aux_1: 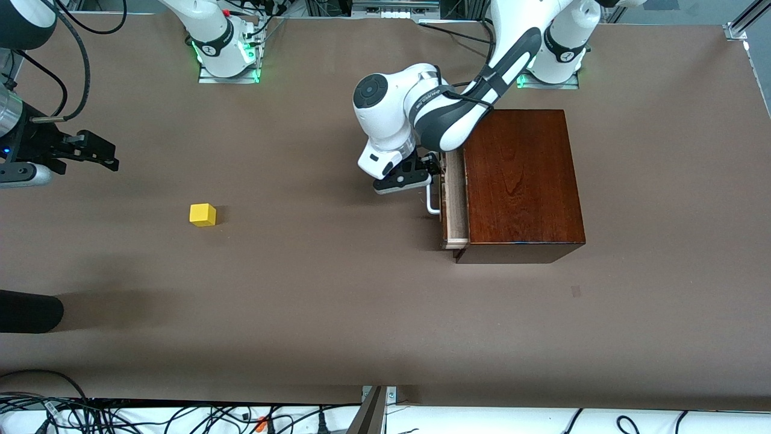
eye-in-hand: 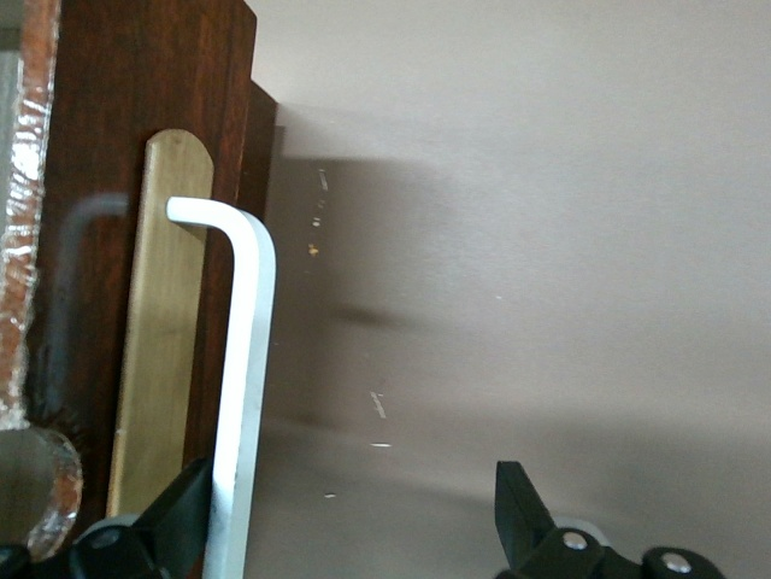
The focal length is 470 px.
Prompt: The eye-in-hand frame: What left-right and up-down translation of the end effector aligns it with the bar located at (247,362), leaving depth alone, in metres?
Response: left: 0.032; up: 0.044

